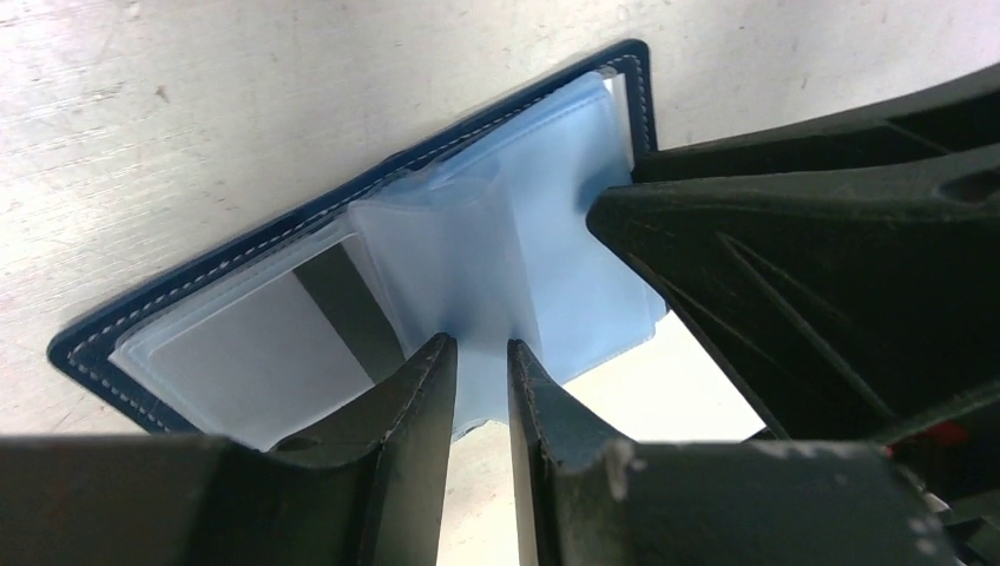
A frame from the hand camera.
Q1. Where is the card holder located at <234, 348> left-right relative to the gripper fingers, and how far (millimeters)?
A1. left by 61

